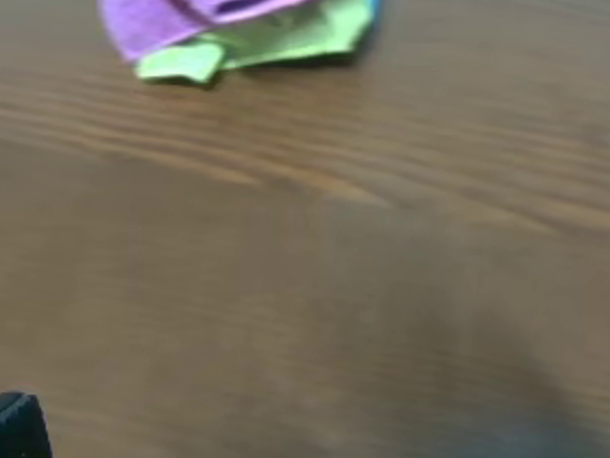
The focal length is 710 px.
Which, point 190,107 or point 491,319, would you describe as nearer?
point 491,319

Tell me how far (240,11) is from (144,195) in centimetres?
9.6

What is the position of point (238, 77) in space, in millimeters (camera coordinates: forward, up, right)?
(395, 85, -36)

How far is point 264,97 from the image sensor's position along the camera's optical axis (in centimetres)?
38.2

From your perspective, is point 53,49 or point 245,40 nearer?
point 245,40

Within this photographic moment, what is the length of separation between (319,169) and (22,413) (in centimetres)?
25.8

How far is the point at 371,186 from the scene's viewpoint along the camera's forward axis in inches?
13.19

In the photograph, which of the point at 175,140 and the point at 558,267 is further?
the point at 175,140

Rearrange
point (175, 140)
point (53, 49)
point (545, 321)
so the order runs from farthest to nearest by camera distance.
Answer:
point (53, 49)
point (175, 140)
point (545, 321)

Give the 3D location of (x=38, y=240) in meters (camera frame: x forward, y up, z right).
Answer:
(0.313, -0.005, -0.113)

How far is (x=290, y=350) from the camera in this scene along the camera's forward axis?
27.4cm

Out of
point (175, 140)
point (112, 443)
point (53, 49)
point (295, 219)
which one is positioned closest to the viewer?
point (112, 443)

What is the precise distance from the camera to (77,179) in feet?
1.110

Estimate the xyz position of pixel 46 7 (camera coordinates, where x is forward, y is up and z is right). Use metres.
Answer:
(0.445, 0.138, -0.160)

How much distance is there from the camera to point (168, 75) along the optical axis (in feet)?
1.254

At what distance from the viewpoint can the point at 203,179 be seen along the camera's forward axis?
338mm

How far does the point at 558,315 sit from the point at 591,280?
1.03 inches

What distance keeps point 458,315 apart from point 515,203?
7.3cm

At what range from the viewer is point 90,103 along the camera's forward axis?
0.379 m

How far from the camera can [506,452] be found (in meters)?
0.244

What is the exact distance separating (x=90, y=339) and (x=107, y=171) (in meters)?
0.095

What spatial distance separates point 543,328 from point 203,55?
221 millimetres

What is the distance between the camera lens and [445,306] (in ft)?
0.939
